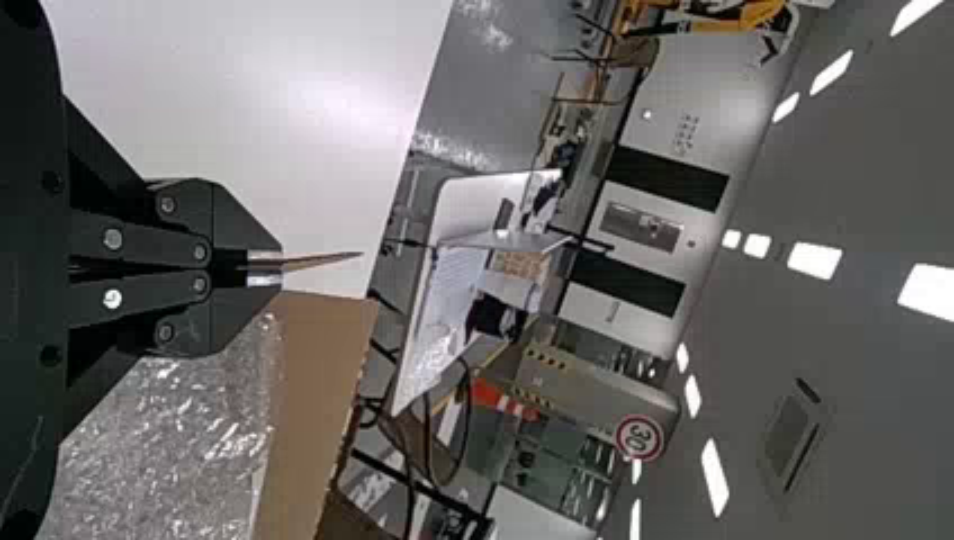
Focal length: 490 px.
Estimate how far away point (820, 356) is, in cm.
375.0
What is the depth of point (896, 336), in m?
2.907
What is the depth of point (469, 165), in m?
3.151
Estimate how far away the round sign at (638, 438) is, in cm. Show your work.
Actual size ≈ 43.5 cm
Edge pixels: (615, 438), (662, 438)
Apparent size = 662 - 615 = 47 px
Depth = focal length × actual size / apparent size = 490 × 43.5 / 47 = 453.5 cm
